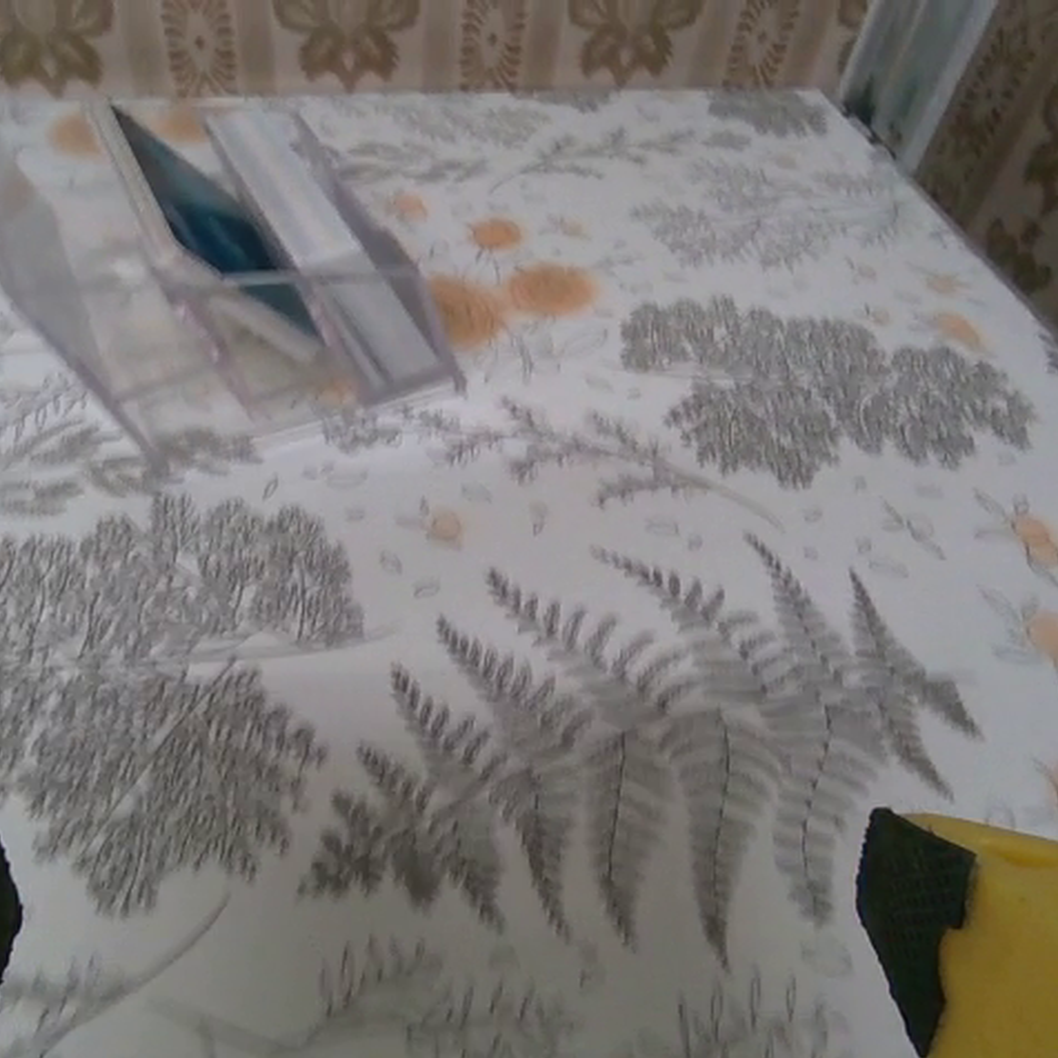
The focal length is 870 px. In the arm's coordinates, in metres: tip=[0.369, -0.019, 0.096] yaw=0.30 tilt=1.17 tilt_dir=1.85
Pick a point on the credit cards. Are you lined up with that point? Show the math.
Credit cards: pixel (227, 223)
Going straight down, the gripper lands at: (420, 1037)
Gap right in the picture ≈ -0.058 m
Gap up in the picture ≈ 0.212 m
Picture right, in the arm's axes = (cos(yaw), sin(yaw)) = (cos(0.30), sin(0.30)) = (0.955, 0.296)
Picture up, in the arm's axes = (-sin(yaw), cos(yaw)) = (-0.296, 0.955)
Move = gap right × picture right + gap up × picture up = -0.058 × (0.955, 0.296) + 0.212 × (-0.296, 0.955) = (-0.118, 0.185) m
New position = tip + move = (0.369, -0.019) + (-0.118, 0.185) = (0.251, 0.166) m
Distance to move = √((-0.118)² + 0.185²) = 0.219 m
Lined up (within 0.02 m)? 0.219 ≥ 0.02, so no
